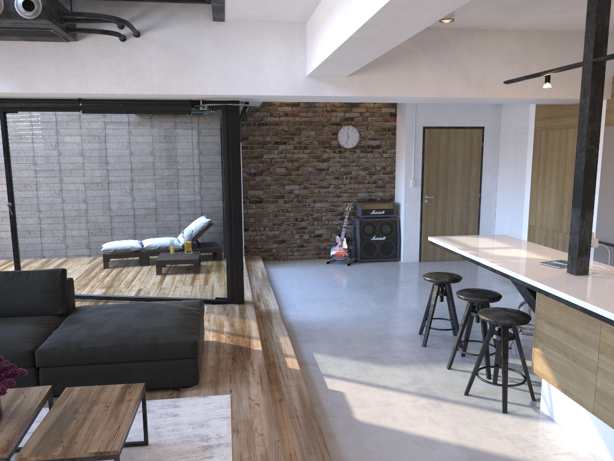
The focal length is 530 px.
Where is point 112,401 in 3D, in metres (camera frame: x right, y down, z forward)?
(-0.96, 0.80, 2.61)

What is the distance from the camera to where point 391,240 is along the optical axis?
8.51m

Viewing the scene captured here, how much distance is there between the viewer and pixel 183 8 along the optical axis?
4503mm

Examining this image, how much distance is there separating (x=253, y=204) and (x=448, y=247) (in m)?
4.21

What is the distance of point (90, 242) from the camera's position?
5.67m

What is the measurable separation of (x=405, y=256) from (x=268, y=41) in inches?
186

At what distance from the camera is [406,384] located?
13.3 feet

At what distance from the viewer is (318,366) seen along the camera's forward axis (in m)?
4.41

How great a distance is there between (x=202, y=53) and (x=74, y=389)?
9.92 feet

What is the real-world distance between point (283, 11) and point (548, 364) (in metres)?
3.27

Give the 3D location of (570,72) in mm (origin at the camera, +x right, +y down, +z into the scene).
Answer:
(2537, -1594, 5118)

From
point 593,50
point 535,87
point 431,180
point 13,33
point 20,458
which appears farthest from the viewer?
point 431,180

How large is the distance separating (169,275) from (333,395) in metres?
2.50

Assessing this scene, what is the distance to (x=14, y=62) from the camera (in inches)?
172

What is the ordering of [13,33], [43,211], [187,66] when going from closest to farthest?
[13,33]
[187,66]
[43,211]

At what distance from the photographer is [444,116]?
8218 millimetres

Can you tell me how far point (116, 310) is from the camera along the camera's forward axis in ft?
13.2

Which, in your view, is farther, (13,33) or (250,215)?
(250,215)

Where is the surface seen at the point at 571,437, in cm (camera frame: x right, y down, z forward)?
(164, 123, 330)

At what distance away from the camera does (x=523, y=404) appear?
12.3 feet

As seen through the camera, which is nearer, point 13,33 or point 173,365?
point 173,365

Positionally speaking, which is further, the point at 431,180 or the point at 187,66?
the point at 431,180

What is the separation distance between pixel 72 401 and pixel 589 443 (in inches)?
115
